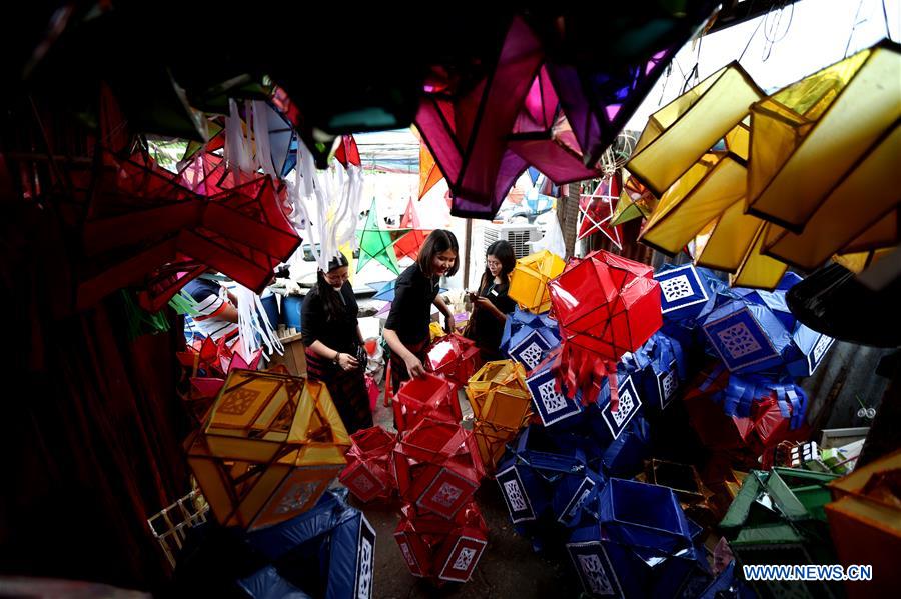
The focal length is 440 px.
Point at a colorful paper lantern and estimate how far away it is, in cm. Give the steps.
Pixel: (476, 131)
Edge pixels: (454, 213), (514, 17)
Size in the image = √((514 − 454)² + (213 − 17)²) = 205 px
True size ≈ 41.4 cm
Depth = focal length × true size / size in the image = 440 × 41.4 / 205 = 88.9 cm
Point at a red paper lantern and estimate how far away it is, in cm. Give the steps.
Pixel: (602, 318)
Edge pixels: (584, 400), (618, 256)
Size in the image = √((618 − 584)² + (400 − 256)²) = 148 px
True size ≈ 54.0 cm
Depth = focal length × true size / size in the image = 440 × 54.0 / 148 = 160.5 cm
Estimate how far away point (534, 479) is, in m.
2.05
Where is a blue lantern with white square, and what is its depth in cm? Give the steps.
Pixel: (552, 397)
Edge pixels: (535, 369), (568, 424)
Size in the image = √((568 − 535)² + (424 − 369)²) = 64 px
True size ≈ 28.6 cm
Depth = focal length × true size / size in the image = 440 × 28.6 / 64 = 196.6 cm
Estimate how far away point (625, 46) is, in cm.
70.7
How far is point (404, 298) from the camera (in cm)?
235.4
